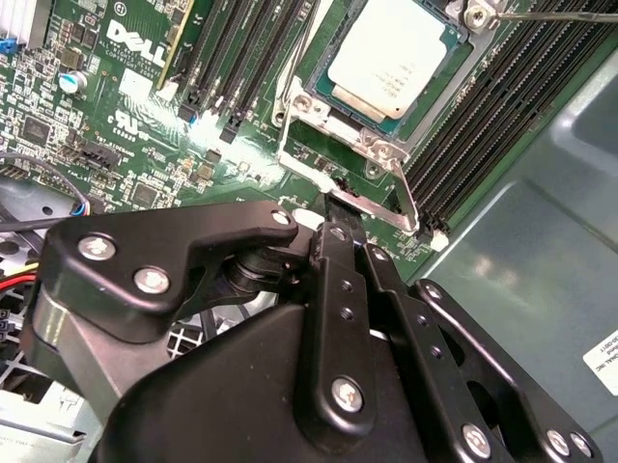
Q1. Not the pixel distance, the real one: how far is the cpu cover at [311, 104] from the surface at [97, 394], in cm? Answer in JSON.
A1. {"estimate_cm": 15.0}

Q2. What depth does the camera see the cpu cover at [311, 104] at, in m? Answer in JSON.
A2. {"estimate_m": 0.180}

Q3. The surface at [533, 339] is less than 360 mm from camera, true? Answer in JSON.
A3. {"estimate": true}

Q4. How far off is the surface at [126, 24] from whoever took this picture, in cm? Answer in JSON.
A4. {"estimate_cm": 16.6}

